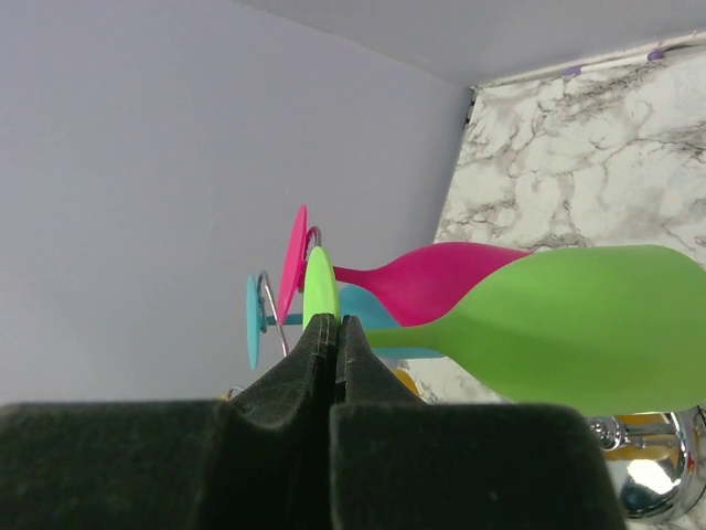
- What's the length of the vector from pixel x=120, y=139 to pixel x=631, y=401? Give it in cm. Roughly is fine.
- 65 centimeters.
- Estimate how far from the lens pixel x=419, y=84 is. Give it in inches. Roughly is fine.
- 28 inches.
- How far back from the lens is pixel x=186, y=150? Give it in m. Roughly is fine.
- 0.62 meters.
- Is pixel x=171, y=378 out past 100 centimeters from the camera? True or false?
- False.
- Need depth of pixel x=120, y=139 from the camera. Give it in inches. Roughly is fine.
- 23 inches.
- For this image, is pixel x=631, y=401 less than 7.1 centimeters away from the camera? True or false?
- False.
